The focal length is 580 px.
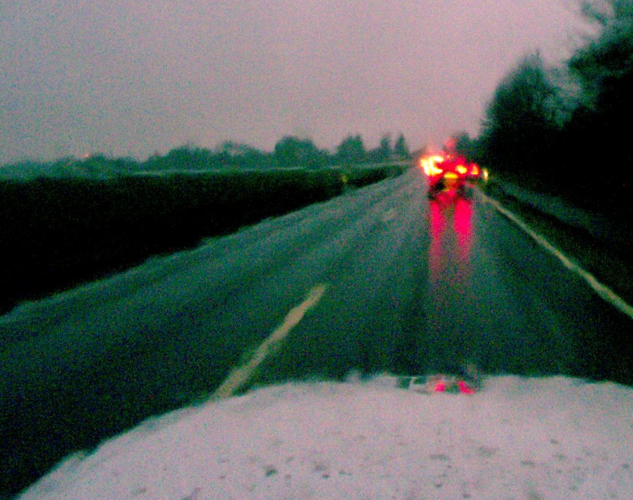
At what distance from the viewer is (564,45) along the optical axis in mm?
25618

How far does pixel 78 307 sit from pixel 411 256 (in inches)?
179

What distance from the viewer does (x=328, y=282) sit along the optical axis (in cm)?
736

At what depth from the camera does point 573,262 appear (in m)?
7.90

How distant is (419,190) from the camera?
2401 cm

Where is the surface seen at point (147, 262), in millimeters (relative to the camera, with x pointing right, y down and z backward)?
(-2758, 155, -10716)

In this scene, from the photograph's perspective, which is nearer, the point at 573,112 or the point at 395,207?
the point at 395,207

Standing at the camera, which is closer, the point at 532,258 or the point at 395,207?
the point at 532,258

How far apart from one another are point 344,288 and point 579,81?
14348 millimetres

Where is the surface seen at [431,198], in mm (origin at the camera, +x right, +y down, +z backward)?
(4823, -2071, -23945)

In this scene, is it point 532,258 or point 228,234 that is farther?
point 228,234

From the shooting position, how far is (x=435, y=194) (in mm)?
23926

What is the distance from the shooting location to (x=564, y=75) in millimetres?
17757

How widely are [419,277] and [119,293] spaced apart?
12.5ft

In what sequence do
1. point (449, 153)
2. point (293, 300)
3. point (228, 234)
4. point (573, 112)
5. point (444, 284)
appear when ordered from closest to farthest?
1. point (293, 300)
2. point (444, 284)
3. point (228, 234)
4. point (449, 153)
5. point (573, 112)

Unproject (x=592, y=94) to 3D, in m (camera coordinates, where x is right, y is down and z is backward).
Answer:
(9.15, -4.99, -17.53)

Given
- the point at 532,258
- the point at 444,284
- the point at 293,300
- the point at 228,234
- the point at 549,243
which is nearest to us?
the point at 293,300

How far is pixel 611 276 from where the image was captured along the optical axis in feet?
24.2

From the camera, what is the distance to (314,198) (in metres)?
27.6

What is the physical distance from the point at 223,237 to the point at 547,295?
8.80 m

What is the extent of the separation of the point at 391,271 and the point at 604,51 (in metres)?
13.4

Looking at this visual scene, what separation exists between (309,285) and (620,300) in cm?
353

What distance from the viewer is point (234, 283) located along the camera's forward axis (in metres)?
8.06
